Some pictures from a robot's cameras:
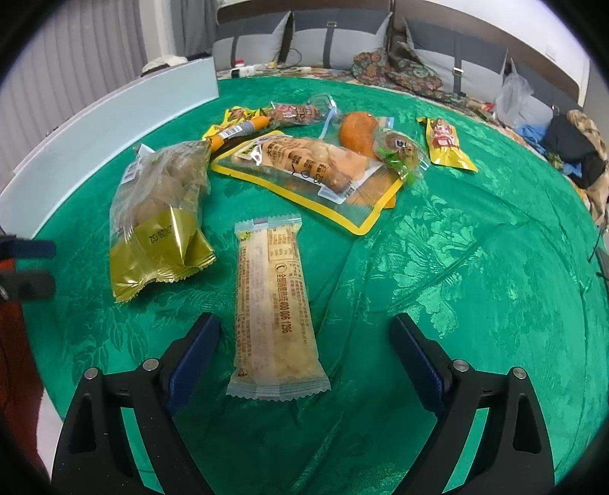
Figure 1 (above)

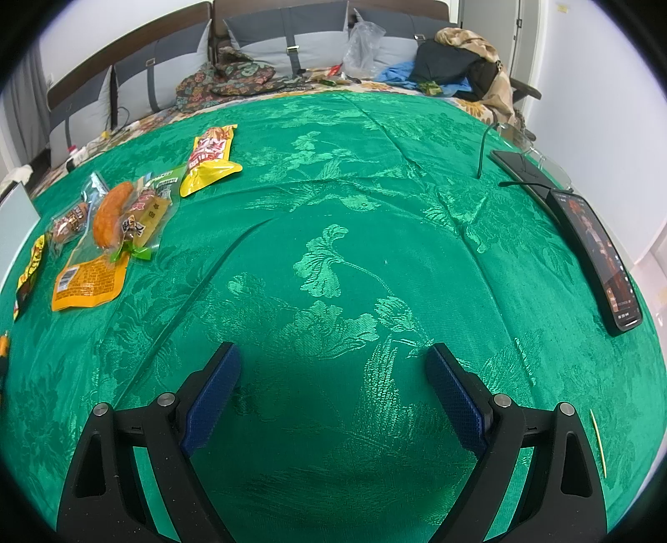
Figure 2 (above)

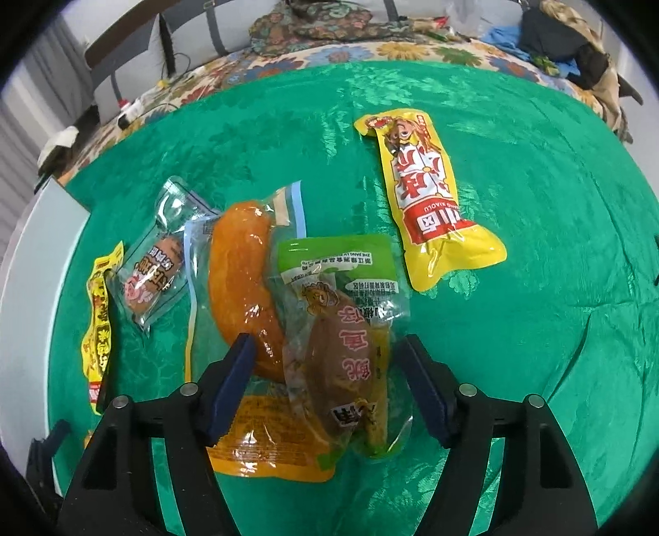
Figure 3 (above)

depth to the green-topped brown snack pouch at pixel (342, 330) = 10.2 cm.
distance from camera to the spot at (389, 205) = 15.1 cm.
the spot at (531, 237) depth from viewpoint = 12.4 cm.
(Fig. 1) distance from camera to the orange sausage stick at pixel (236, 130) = 21.3 cm.
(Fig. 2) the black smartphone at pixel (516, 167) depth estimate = 22.5 cm.
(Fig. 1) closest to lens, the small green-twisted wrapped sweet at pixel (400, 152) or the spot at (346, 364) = The spot at (346, 364).
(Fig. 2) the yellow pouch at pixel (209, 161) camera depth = 20.5 cm.
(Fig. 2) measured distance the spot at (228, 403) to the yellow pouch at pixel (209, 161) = 20.7 cm.
